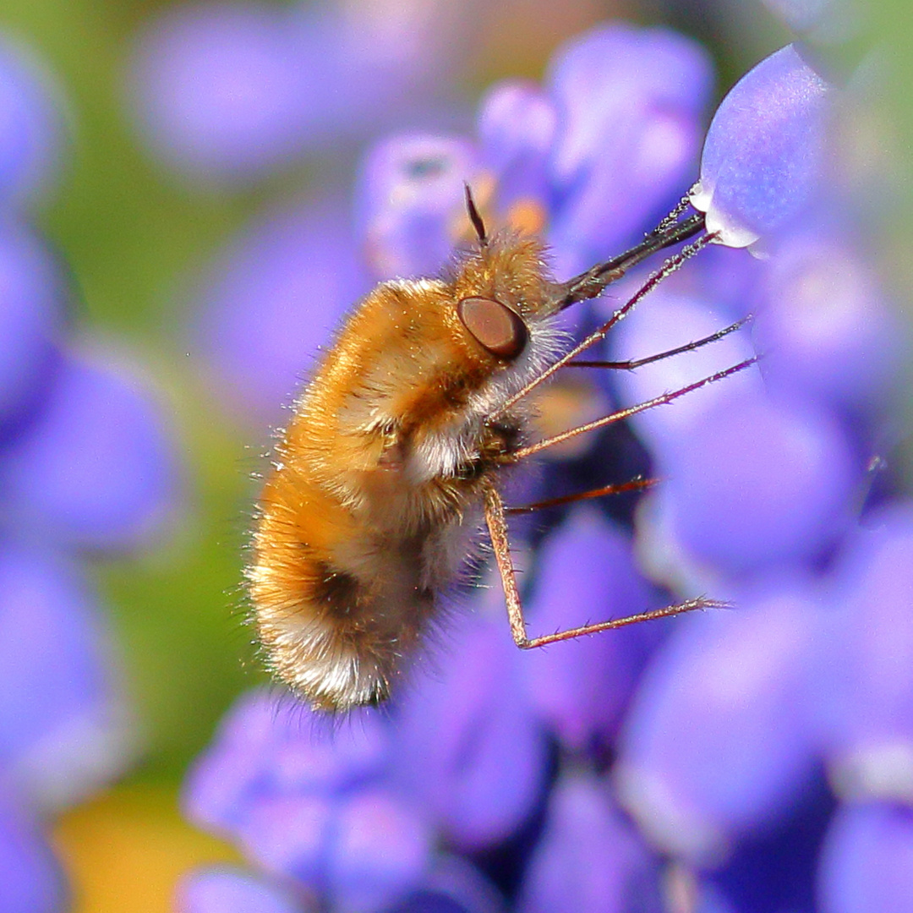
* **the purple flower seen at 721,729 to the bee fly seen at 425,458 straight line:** 1.0 cm
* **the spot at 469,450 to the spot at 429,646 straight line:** 0.6 cm
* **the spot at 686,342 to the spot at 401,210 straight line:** 0.9 cm
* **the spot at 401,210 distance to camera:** 6.3 cm
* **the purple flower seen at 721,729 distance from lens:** 5.4 cm
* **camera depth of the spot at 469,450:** 6.0 cm
